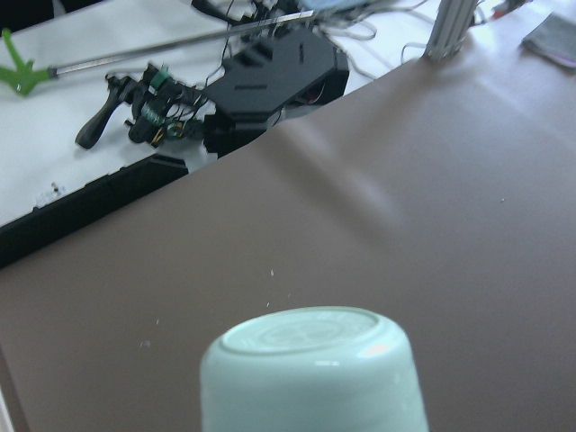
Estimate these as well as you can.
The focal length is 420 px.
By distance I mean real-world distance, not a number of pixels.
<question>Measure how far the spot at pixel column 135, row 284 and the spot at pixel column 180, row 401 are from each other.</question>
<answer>Close to 17.4 centimeters.</answer>
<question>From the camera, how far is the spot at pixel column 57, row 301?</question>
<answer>The spot at pixel column 57, row 301 sits about 55.3 centimeters away.</answer>
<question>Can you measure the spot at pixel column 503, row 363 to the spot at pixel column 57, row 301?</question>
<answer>The distance is about 56.7 centimeters.</answer>
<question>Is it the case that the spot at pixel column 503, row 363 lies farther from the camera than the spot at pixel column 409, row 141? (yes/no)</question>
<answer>No.</answer>
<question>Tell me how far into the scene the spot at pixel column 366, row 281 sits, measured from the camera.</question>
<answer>Maybe 57.0 centimeters.</answer>
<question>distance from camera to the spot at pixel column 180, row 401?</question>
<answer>The camera is 47.3 centimeters from the spot at pixel column 180, row 401.</answer>
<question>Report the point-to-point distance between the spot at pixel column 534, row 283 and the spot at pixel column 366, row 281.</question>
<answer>Roughly 22.4 centimeters.</answer>
